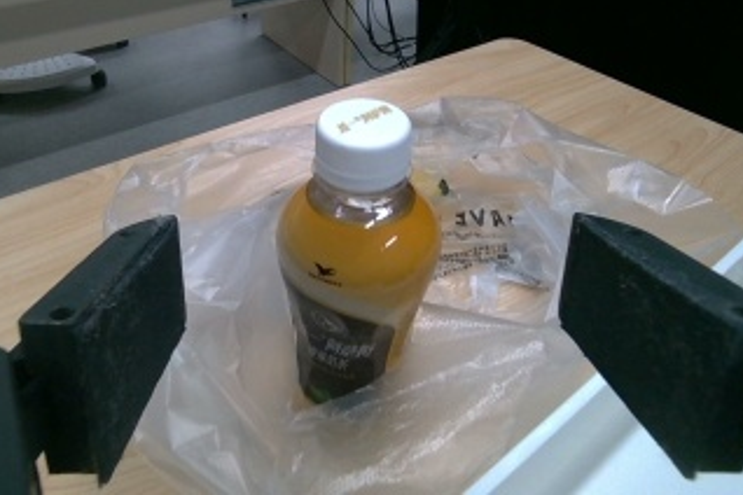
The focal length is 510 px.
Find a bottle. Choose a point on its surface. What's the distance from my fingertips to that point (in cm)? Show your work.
Where the fingertips would meet: pixel (363, 248), depth ≈ 11.4 cm
Bottle: pixel (358, 227), depth ≈ 16.1 cm
Forward = object depth - fingertip depth = 16.1 - 11.4 = 4.7 cm
Right of the fingertips ≈ 0.2 cm
Down from the fingertips ≈ -0.3 cm
Total distance = sqrt(forward^2 + right^2 + down^2) = sqrt(4.7^2 + 0.2^2 + (-0.3)^2) = 4.7 cm
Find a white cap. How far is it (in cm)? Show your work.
Position in the image: (363, 127)
Edge pixels: (316, 145), (410, 145)
Size in pixels = 410 - 316 = 94 px
Real size ≈ 2.8 cm
Depth = focal length * real size / size in pixels = 510 * 2.8 / 94 = 15.2 cm
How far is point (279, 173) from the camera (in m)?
0.308
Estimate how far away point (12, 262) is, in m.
0.338
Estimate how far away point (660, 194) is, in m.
0.275
